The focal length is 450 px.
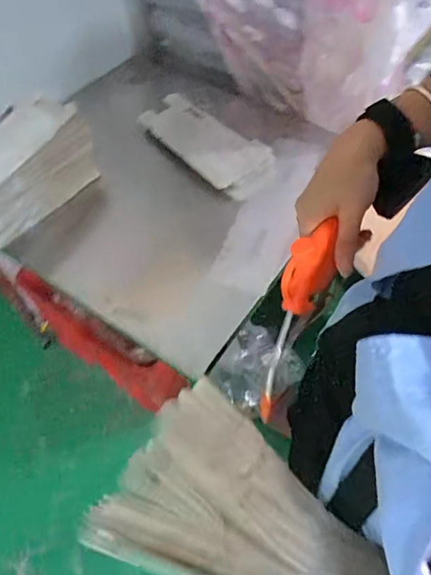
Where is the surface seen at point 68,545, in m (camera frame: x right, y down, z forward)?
(-0.372, 0.650, 1.225)

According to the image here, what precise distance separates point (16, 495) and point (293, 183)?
1075 millimetres

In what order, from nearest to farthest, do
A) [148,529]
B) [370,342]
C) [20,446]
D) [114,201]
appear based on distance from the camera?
[370,342], [148,529], [114,201], [20,446]

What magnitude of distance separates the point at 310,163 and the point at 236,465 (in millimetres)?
696

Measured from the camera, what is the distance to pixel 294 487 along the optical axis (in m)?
0.436

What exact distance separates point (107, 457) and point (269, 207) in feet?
2.951

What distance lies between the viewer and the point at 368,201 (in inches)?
15.01

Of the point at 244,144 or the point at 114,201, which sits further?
the point at 114,201

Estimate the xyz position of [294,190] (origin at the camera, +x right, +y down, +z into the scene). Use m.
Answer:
(0.164, -0.202, 0.920)

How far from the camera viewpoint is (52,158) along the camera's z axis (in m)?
0.866

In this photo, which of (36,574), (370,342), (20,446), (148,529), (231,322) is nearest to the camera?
(370,342)

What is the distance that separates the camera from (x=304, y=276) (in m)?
0.379

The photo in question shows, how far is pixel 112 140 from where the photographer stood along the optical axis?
95.8 cm

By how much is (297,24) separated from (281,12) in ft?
0.156

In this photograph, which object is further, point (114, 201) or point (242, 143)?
point (114, 201)

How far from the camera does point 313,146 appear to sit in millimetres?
983

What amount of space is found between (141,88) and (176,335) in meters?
0.705

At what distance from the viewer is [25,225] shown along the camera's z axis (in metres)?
0.903

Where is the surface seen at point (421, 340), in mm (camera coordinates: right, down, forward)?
(104, 26, 227)

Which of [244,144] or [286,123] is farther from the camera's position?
[286,123]

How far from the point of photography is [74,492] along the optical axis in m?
1.287

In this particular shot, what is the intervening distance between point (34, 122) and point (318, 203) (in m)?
0.680

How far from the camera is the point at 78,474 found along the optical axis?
1.315 metres
